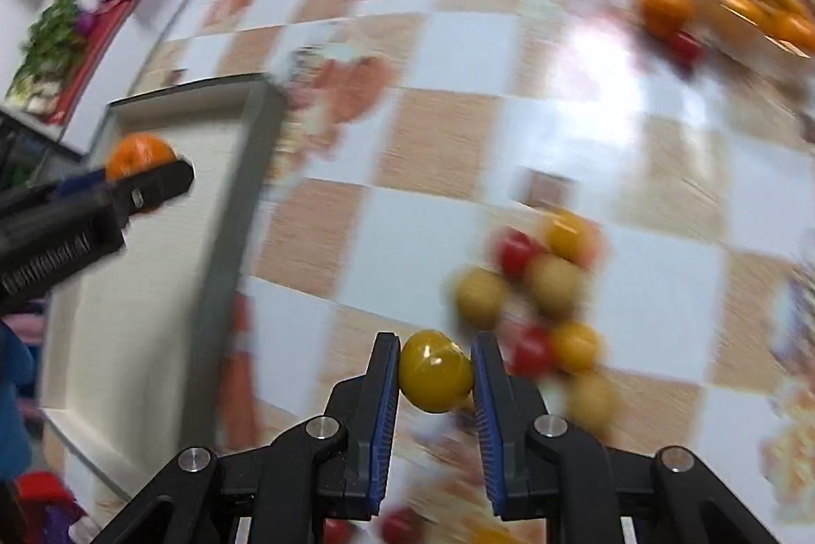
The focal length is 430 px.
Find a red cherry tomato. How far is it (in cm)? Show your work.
Location: (518, 246)
Endpoints: (500, 269), (527, 235)
Size in the image = sqrt((527 - 500)**2 + (269 - 235)**2) = 43 px
True size ~ 1.9 cm
Distance from the camera = focal length * true size / size in the image = 430 * 1.9 / 43 = 19.0 cm
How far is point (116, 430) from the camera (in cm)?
23.4
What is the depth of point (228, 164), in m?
0.265
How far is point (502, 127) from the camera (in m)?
0.220
